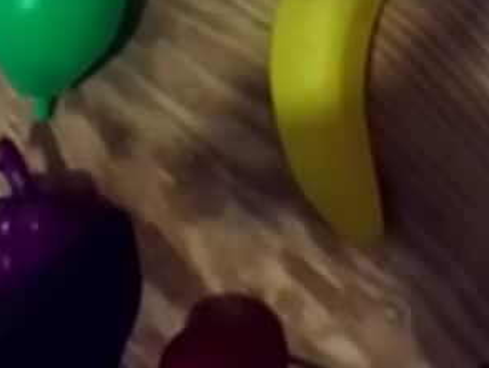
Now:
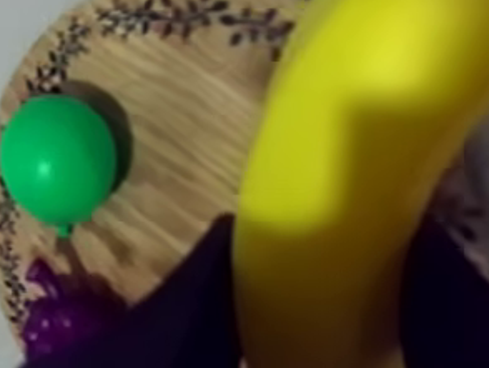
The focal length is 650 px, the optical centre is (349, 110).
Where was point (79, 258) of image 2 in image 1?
[58, 151]
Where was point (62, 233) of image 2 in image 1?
[40, 116]
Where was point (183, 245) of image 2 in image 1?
[200, 121]
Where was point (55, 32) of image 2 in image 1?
out of view
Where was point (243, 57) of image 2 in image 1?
out of view
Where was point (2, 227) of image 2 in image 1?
out of view
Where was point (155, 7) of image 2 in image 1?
out of view
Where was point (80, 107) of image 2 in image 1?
out of view
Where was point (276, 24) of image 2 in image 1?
out of view
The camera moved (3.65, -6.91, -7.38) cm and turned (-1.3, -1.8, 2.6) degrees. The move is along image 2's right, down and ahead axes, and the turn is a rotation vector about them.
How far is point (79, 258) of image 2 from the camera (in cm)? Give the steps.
Match in image 1: (58, 151)
Lens distortion: too large to triangulate
Depth by eye: about 34.9 cm
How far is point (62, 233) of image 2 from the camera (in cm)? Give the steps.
Match in image 1: (40, 116)
Lens distortion: too large to triangulate
Depth by eye: about 34.4 cm
